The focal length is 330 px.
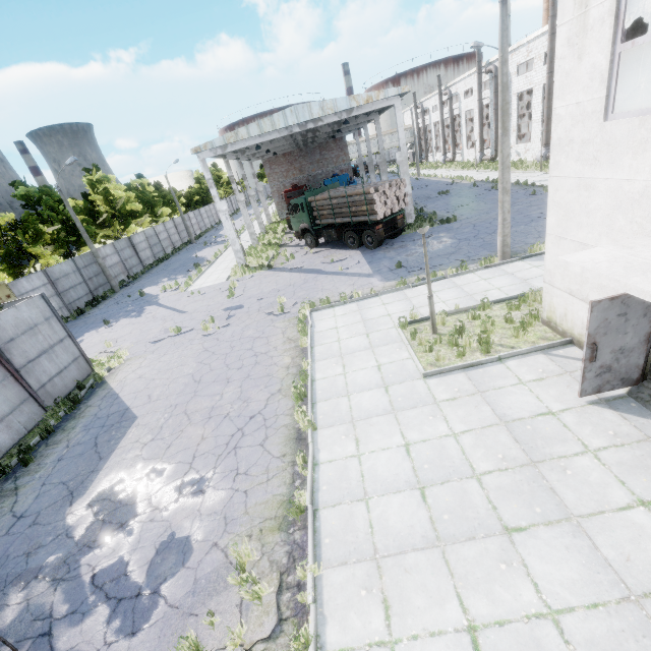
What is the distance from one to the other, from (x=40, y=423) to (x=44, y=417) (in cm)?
39

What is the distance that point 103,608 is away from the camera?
5383 millimetres

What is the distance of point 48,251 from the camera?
2567 cm

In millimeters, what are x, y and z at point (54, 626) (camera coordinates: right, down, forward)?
(-4441, 4924, 5332)

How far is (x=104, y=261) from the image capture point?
1153 inches

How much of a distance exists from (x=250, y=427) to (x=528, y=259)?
494 inches

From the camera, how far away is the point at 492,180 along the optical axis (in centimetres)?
2998

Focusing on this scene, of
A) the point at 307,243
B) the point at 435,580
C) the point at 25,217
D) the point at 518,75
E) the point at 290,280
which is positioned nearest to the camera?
the point at 435,580

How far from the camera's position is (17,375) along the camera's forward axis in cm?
1114

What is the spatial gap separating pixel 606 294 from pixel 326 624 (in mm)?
7896

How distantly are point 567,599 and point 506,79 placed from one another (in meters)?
14.1

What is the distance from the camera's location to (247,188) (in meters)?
34.2

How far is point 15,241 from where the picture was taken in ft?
87.0

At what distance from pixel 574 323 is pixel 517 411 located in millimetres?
3010

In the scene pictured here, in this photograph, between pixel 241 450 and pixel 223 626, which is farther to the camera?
pixel 241 450

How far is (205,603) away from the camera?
5070 millimetres

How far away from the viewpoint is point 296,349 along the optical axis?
37.8 feet

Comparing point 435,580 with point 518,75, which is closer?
point 435,580

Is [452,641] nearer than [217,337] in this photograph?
Yes

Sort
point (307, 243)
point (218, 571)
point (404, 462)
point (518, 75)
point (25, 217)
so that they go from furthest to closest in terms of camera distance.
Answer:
point (518, 75) → point (25, 217) → point (307, 243) → point (404, 462) → point (218, 571)

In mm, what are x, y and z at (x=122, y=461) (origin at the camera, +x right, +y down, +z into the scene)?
(-5314, 3556, 8523)

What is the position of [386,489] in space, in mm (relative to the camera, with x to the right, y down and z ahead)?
(1116, 3030, 6004)

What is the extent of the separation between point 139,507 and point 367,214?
16988 mm
